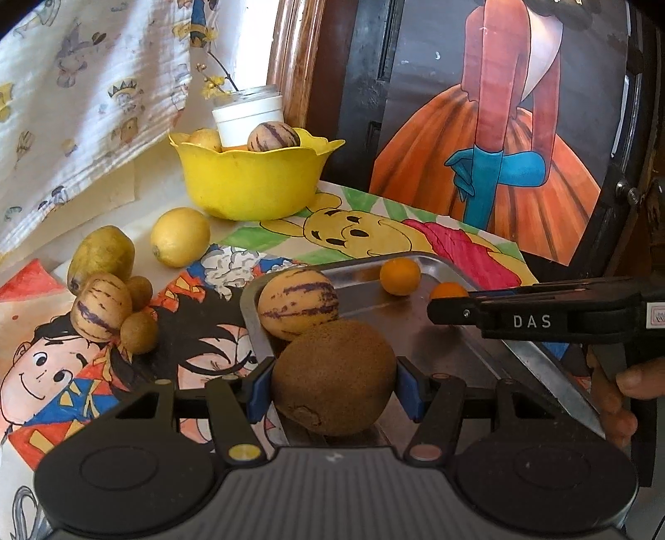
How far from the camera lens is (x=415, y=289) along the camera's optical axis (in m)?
0.255

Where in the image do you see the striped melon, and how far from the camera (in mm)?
(297,303), 181 mm

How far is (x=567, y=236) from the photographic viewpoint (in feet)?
2.075

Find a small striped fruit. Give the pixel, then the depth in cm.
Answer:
(101, 306), 15.1 cm

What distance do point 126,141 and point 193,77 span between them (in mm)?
129

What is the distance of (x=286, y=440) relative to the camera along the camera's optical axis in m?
0.146

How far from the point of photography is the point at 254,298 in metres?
0.224

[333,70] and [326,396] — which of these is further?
[333,70]

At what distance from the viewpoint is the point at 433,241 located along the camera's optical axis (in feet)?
1.289

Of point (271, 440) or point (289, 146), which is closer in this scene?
point (271, 440)

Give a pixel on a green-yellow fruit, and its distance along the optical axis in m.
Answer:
[102,255], 0.187 m

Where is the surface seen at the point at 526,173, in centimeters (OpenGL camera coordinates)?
(44.9, 26.9, -58.4)

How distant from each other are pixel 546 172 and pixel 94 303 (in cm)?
82.6

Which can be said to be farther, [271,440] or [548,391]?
[548,391]

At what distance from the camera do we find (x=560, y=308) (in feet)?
0.349

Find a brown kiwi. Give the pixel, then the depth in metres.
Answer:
[333,376], 0.115 metres

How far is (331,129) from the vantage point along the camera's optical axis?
62.0 centimetres

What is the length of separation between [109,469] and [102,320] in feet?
0.482

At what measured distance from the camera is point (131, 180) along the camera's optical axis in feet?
0.993

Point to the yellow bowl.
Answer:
(253, 182)

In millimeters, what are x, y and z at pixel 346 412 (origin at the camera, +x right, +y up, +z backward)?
(4, -49, -114)

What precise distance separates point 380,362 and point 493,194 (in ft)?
2.199
